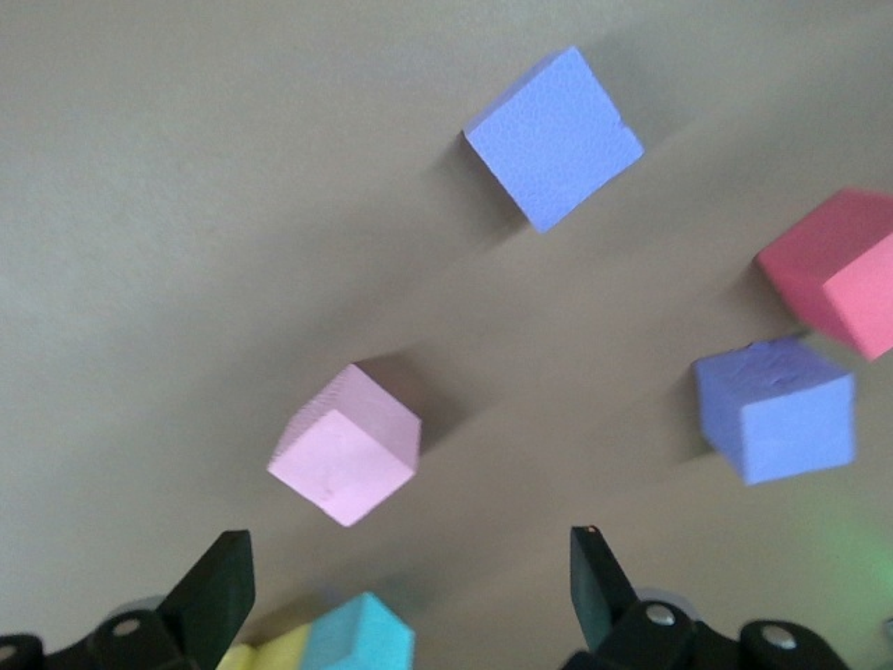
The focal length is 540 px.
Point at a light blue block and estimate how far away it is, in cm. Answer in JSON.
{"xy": [553, 138], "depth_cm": 24.3}
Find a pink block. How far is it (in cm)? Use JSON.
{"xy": [349, 450], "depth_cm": 30.7}
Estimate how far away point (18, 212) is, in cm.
31.4
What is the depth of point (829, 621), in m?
0.45
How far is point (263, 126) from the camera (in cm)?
29.6
